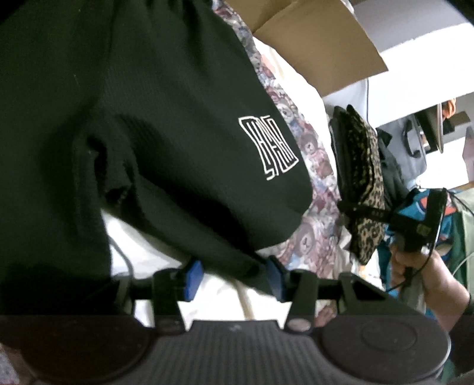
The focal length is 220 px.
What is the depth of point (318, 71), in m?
0.344
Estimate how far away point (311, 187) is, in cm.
27.4
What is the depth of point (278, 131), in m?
0.262
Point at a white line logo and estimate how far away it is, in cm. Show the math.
Pixel: (278, 159)
Edge pixels: (257, 117), (284, 173)
Span in pixels = √((284 − 257)² + (173 − 117)²) = 62 px
True span ≈ 7.1 cm
Distance from the camera = focal length × true span / span in pixels = 220 × 7.1 / 62 = 25.2 cm
